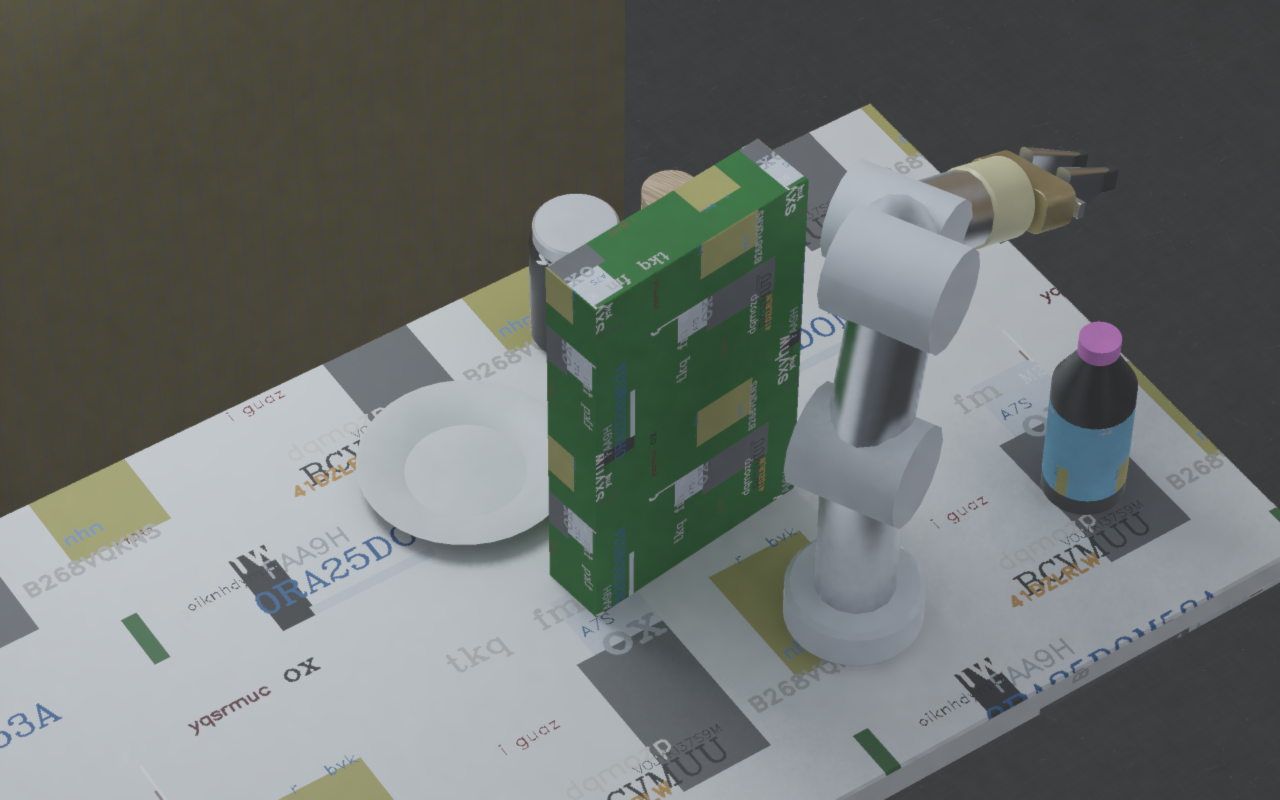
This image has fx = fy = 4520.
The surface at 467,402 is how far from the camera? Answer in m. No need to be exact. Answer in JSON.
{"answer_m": 3.3}
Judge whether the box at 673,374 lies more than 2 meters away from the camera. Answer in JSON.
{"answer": true}
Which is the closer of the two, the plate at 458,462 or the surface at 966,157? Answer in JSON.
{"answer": "plate at 458,462"}
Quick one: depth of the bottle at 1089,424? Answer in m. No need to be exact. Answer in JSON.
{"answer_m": 3.2}
